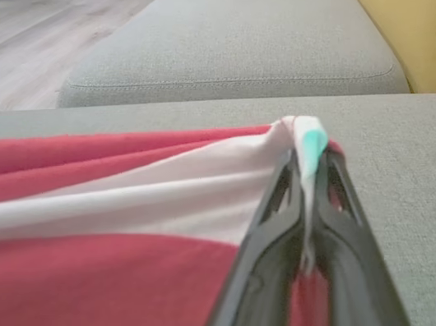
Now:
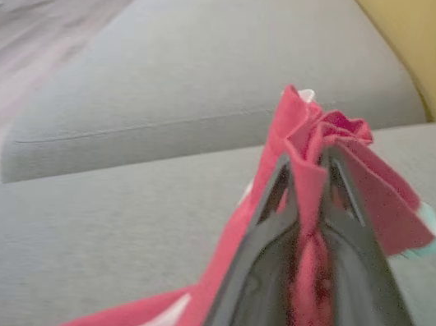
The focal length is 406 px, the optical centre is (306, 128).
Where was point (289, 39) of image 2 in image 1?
[303, 28]
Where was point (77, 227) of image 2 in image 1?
[147, 124]
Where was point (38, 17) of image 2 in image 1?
[63, 4]
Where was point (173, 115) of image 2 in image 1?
[205, 75]
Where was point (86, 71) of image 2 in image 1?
[132, 38]
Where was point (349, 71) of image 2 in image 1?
[351, 56]
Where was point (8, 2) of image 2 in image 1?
out of view
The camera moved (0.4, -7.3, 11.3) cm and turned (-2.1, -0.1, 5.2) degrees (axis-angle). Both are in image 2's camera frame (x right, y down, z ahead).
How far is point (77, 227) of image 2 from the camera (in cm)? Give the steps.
Same point in image 1: (147, 124)
Lens distortion: small
Without the rotation = (147, 124) rotated by (2.1, 0.1, -5.2) degrees = (147, 124)
Shift in y = 124 - 227 = -103 px
Pixels from centre = 124 - 128 = -4 px
Depth = (focal length * move down - pixels from centre * move ahead) / shift = (406 * (-7.3) - (-4) * 11.3) / (-103) = (-2963.8 - (-45.2)) / (-103) = -2918.6 / (-103) = 28.3 cm
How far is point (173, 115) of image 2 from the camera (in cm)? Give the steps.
Same point in image 1: (205, 75)
Lens distortion: small
Without the rotation = (205, 75) rotated by (2.1, 0.1, -5.2) degrees = (200, 69)
Shift in y = 69 - 115 = -46 px
Pixels from centre = 69 - 128 = -59 px
Depth = (focal length * move down - pixels from centre * move ahead) / shift = (406 * (-7.3) - (-59) * 11.3) / (-46) = (-2963.8 - (-666.7)) / (-46) = -2297.1 / (-46) = 49.9 cm
